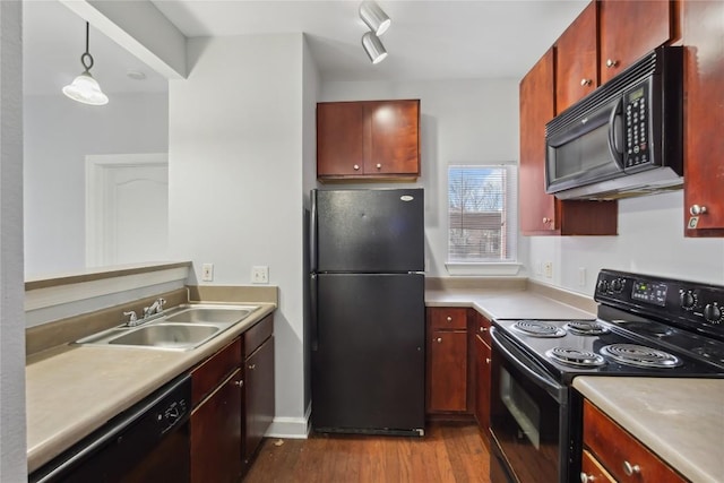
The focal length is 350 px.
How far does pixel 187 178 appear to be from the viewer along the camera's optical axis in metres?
2.29

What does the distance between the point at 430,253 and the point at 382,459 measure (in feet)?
5.01

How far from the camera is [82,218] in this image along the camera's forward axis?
10.1 feet

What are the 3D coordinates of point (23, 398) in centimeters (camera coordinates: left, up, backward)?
(49, -23, -51)

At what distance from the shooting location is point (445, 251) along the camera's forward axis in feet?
9.60

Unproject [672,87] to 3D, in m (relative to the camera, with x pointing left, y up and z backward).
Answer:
(-0.95, 0.47, -1.08)

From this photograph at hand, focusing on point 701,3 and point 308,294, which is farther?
point 308,294

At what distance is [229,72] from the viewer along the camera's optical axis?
2.27 metres

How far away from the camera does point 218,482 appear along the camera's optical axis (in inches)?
59.8

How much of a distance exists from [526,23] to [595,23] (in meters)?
0.76

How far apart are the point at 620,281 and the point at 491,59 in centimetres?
179

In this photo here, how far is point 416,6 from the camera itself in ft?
6.42

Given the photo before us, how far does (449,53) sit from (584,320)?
1.93 metres

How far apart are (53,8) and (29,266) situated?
7.34ft

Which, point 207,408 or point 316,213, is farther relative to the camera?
point 316,213

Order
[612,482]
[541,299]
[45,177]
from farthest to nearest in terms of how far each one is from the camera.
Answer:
[45,177]
[541,299]
[612,482]

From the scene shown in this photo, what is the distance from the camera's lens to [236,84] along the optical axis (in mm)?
2262

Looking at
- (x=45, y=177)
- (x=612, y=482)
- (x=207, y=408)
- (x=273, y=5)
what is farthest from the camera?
(x=45, y=177)

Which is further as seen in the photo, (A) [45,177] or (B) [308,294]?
(A) [45,177]

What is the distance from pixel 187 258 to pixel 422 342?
161cm

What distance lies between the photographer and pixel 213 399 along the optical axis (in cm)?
148

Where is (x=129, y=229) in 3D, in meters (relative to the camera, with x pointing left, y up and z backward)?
(2.06, 0.11, -3.12)

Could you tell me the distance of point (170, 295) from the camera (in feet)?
6.85
